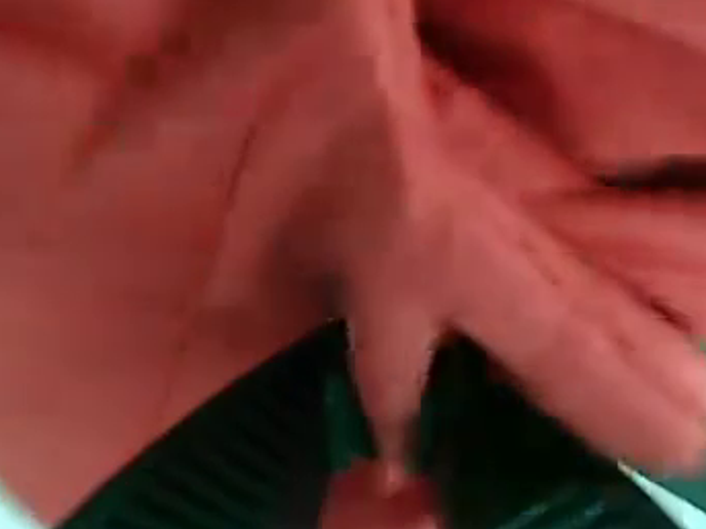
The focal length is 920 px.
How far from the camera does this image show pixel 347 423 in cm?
12.3

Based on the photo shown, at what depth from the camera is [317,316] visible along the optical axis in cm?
13.2

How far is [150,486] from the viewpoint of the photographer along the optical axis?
10.0cm

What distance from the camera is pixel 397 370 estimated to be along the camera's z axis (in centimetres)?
12.2

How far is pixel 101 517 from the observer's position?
9.5cm

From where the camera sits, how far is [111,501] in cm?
9.8

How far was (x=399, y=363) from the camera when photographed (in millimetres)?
122

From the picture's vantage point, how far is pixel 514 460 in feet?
0.335
